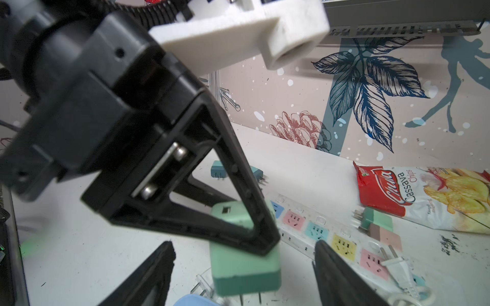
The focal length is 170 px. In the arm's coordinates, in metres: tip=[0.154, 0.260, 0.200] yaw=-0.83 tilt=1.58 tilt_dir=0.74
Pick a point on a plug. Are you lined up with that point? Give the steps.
Plug: pixel (244, 267)
Where the gripper would land if it went straight down: (242, 248)
Gap right in the image: about 0.002 m
Gap up in the image: about -0.006 m
Image right, in the arm's axes = (cos(yaw), sin(yaw)) = (cos(-0.83), sin(-0.83)) = (0.675, -0.738)
Image up, in the arm's axes = (-sin(yaw), cos(yaw)) = (0.738, 0.675)
Move = gap right * image right + gap up * image up = 0.002 * (0.675, -0.738) + (-0.006) * (0.738, 0.675) = (-0.003, -0.006) m
New position = tip + move = (0.154, 0.260) + (-0.003, -0.006) = (0.151, 0.254) m
Length of the move = sqrt((-0.003)^2 + (-0.006)^2) = 0.007 m
Lined up (within 0.02 m)? 0.007 < 0.02, so yes
